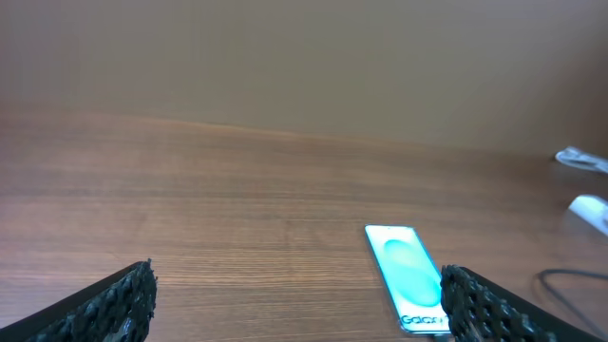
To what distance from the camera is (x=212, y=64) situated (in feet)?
1.814

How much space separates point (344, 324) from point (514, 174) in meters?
0.572

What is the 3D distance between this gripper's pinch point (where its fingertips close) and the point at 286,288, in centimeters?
22.5

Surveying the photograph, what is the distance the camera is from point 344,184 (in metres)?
0.495

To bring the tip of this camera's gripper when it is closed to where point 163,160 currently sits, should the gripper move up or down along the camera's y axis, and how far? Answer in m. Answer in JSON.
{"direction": "up", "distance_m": 0.052}

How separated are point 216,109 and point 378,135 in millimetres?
348

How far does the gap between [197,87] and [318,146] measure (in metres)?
0.253

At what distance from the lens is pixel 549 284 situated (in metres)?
0.373

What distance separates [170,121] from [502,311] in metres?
0.613

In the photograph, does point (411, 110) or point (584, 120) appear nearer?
point (411, 110)

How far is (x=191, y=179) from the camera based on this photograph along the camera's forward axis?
43.5 cm

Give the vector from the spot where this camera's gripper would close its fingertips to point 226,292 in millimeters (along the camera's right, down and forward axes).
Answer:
(-72, 79, 193)

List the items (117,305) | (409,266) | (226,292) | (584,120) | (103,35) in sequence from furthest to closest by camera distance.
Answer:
(584,120)
(103,35)
(409,266)
(226,292)
(117,305)

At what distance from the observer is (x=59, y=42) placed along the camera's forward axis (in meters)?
0.501

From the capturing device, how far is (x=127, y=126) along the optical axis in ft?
1.770

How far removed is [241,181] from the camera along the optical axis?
452 millimetres

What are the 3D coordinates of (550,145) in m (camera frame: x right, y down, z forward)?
(0.624, -0.067, 0.773)

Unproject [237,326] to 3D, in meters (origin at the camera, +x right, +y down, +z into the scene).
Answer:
(-0.057, 0.131, 0.261)

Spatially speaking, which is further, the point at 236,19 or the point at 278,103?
the point at 278,103

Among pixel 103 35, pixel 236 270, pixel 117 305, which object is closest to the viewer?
pixel 117 305

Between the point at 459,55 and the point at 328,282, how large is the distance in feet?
1.762

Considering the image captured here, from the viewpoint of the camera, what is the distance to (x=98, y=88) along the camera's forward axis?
0.546 metres

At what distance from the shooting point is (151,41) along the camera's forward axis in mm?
519

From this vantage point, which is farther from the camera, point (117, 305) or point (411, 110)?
point (411, 110)

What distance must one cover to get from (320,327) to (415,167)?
409 mm

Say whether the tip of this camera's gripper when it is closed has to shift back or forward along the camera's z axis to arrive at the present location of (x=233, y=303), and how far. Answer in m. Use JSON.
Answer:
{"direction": "forward", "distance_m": 0.183}

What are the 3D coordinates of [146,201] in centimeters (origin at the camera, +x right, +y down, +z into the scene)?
(-19.4, 3.7, 37.7)
